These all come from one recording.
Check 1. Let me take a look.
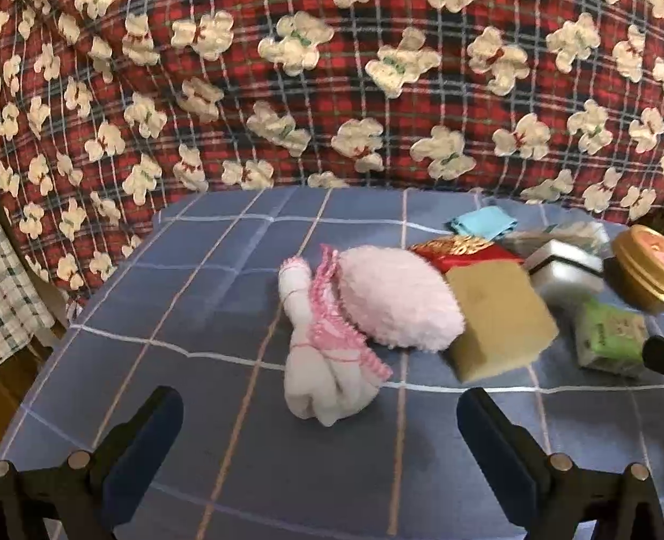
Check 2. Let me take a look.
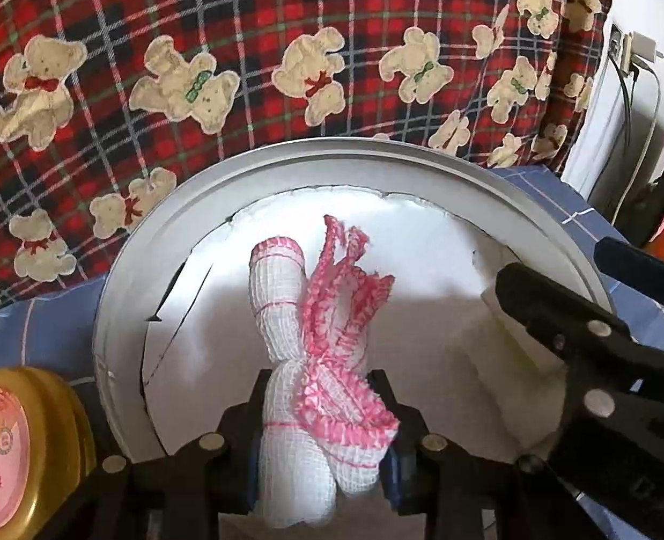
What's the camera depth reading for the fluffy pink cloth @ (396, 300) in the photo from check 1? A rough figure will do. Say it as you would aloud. Seventeen centimetres.
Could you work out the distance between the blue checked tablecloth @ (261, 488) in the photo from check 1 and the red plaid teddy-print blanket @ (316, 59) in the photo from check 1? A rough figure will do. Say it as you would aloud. Thirty-six centimetres.
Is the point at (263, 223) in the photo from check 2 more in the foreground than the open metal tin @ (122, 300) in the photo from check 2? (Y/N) N.
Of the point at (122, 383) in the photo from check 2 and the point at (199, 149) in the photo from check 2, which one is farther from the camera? The point at (199, 149) in the photo from check 2.
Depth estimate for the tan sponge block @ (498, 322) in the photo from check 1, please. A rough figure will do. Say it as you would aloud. Seventeen centimetres.
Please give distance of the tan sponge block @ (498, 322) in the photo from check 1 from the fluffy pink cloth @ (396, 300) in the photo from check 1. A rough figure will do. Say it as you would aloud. Six centimetres.
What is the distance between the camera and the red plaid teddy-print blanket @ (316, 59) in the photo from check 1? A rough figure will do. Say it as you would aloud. Twenty-nine centimetres.
